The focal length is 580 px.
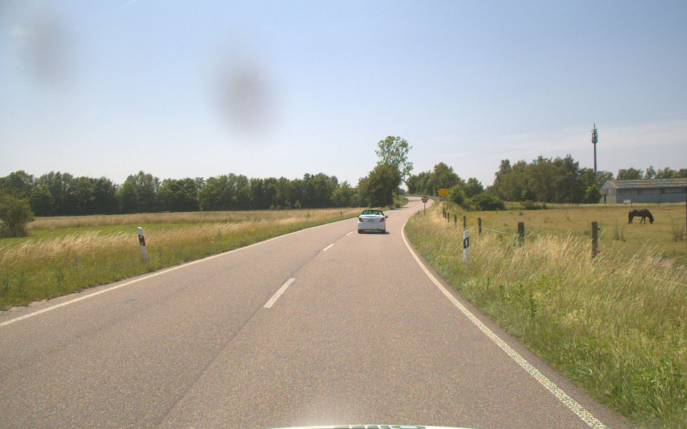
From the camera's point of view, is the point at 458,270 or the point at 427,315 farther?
the point at 458,270

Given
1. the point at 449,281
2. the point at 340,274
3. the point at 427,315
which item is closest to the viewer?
the point at 427,315

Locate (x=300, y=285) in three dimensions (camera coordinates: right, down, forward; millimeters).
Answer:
(-982, 1424, 11627)

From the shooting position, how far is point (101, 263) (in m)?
13.0

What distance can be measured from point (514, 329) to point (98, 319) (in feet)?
18.6

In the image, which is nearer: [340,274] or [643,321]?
[643,321]

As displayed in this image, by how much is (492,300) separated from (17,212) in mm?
54319

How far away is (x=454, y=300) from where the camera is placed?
10.1m

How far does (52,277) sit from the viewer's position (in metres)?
11.2

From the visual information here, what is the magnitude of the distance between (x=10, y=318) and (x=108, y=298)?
6.16 feet

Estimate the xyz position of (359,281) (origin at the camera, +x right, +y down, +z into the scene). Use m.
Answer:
(0.22, 1.45, 12.48)

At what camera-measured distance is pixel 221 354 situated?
6.20 metres

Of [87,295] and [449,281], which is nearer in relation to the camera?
[87,295]

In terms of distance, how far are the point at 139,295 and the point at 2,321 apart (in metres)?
2.59

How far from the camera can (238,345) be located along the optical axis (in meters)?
6.48

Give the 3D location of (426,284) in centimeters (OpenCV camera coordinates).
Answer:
(160, 147, 1203)

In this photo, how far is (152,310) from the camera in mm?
8802

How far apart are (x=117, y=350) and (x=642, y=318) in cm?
643

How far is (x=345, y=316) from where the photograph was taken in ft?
27.7

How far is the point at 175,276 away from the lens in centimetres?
1296

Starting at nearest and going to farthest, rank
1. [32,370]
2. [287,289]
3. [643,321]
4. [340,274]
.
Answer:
[32,370] < [643,321] < [287,289] < [340,274]

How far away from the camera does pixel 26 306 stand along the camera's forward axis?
368 inches

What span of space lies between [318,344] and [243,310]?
2.54 metres
